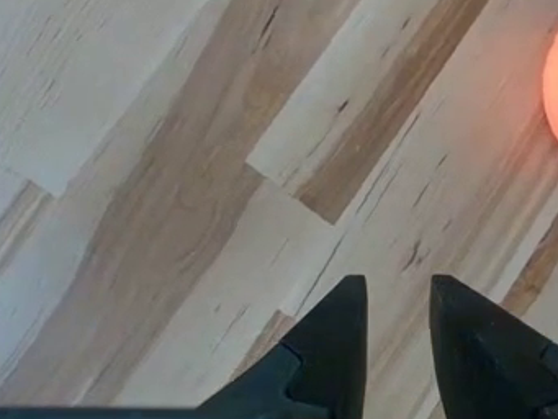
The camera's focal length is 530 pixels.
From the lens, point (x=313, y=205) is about 0.212m away.
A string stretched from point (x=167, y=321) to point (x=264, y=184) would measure 0.063m.
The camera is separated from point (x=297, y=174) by 0.210m.
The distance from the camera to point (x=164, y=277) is 0.205m.
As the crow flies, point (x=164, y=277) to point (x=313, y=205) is 0.062m.
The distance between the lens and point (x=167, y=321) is 0.207m.
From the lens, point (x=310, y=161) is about 0.210m away.
